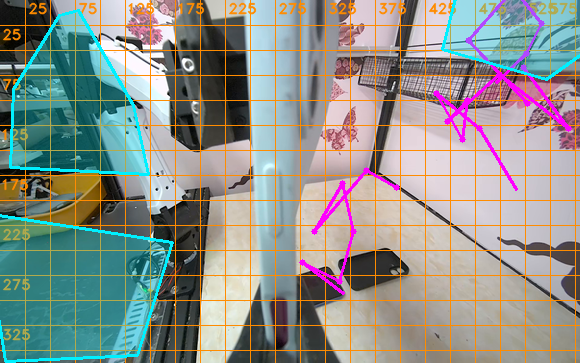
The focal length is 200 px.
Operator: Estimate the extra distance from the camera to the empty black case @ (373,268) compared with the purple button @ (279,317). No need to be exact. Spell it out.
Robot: forty-one centimetres
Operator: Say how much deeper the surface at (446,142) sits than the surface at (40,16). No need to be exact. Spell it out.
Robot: seventeen centimetres
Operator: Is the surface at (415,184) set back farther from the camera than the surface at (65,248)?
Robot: yes
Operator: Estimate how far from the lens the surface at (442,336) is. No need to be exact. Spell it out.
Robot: thirty-six centimetres
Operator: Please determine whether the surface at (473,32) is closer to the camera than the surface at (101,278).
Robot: no
